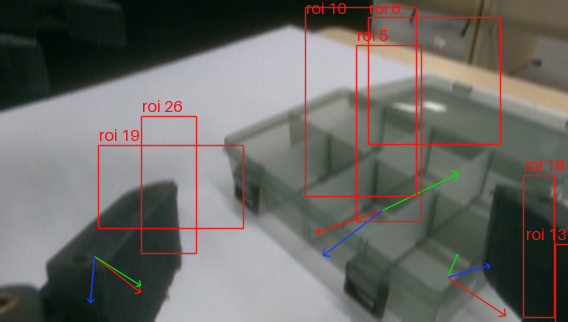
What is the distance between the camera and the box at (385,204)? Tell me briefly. 11 inches.
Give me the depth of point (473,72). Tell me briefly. Around 21 inches.
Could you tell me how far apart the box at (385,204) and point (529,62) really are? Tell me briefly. ~91 inches
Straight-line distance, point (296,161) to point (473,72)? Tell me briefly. Straight line: 14 inches.
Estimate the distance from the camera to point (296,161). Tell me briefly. About 12 inches from the camera.
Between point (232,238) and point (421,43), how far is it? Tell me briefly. roughly 100 inches
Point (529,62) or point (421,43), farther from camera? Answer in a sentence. My answer is point (421,43).
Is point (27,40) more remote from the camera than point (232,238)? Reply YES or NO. NO
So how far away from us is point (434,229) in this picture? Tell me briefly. Looks like 10 inches.
